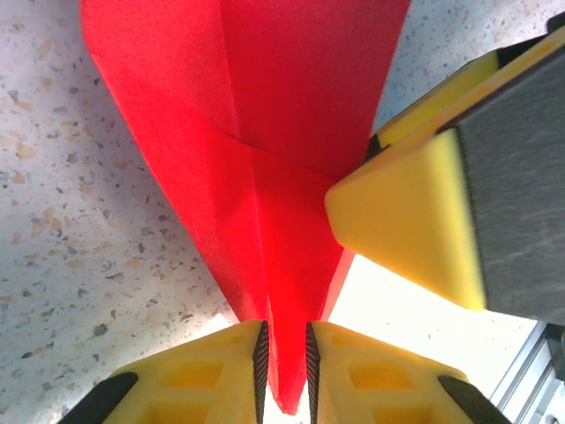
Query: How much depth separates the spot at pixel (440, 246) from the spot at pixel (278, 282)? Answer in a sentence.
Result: The spot at pixel (278, 282) is more remote from the camera than the spot at pixel (440, 246) by 54 mm.
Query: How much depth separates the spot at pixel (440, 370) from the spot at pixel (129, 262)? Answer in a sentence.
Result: The spot at pixel (129, 262) is more remote from the camera than the spot at pixel (440, 370) by 36 mm.
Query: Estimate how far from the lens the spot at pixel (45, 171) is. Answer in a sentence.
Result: The distance from the camera to the spot at pixel (45, 171) is 88 mm.
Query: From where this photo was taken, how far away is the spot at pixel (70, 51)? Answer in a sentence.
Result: The scene depth at the spot at pixel (70, 51) is 88 mm.
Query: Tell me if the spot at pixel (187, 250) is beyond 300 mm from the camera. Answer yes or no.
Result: no
